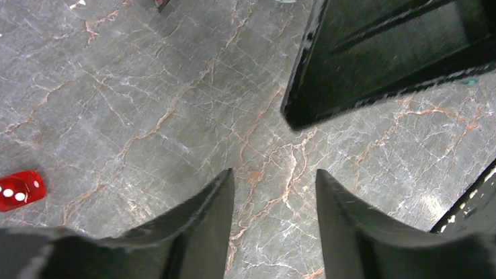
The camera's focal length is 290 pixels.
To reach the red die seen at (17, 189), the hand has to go left.
